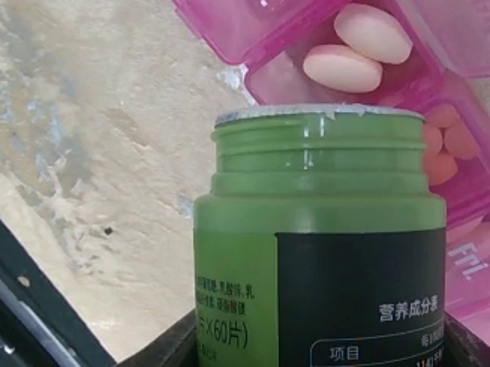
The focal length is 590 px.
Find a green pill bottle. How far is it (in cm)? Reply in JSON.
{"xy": [321, 229], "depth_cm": 9.3}
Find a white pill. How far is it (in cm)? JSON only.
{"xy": [367, 29], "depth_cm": 12.9}
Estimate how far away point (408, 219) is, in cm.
9.9
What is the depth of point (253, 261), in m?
0.10
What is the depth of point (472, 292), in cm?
15.7
